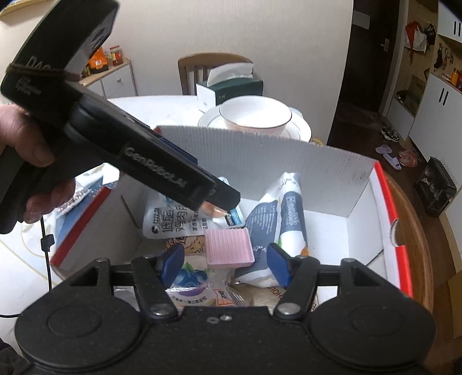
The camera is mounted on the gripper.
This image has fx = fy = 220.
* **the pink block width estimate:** 4cm
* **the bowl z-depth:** 35cm
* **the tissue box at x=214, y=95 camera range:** 44cm
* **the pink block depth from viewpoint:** 20cm
